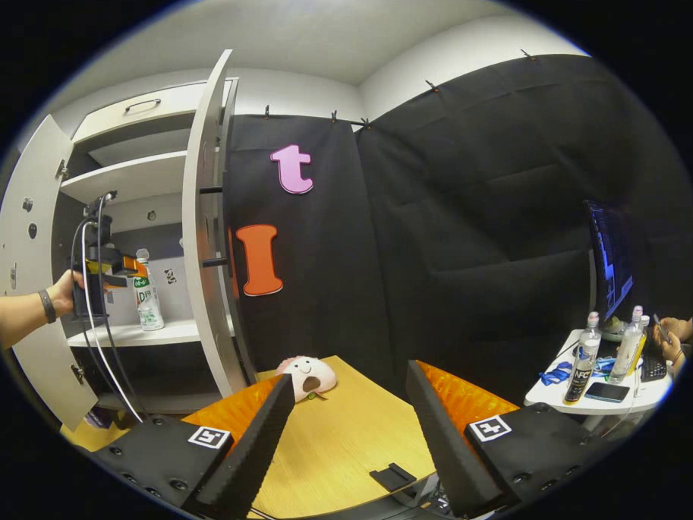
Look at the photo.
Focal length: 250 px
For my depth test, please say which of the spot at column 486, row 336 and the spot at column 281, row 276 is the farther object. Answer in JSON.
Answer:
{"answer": "spot at column 281, row 276"}
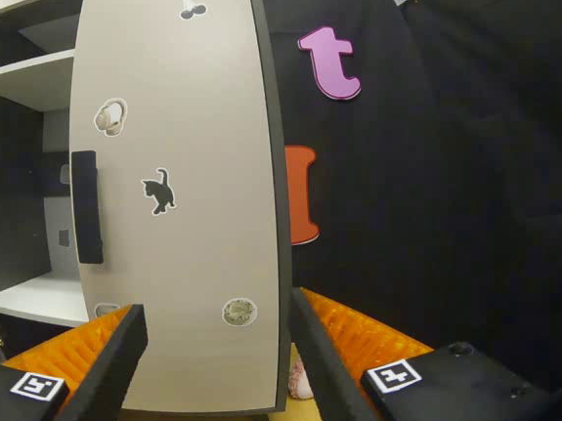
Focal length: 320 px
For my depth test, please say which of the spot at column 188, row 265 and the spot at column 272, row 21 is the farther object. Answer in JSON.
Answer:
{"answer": "spot at column 272, row 21"}
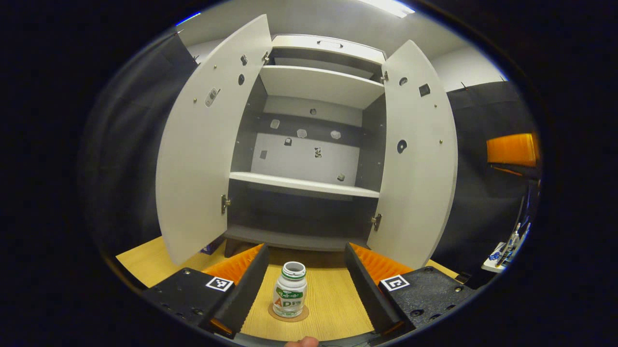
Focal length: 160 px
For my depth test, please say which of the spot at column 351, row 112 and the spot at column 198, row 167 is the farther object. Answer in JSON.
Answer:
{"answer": "spot at column 351, row 112"}
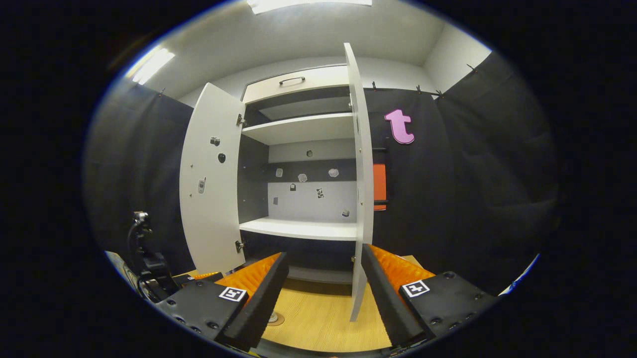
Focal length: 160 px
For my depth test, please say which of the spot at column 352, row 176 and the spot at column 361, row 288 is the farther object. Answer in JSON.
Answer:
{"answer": "spot at column 352, row 176"}
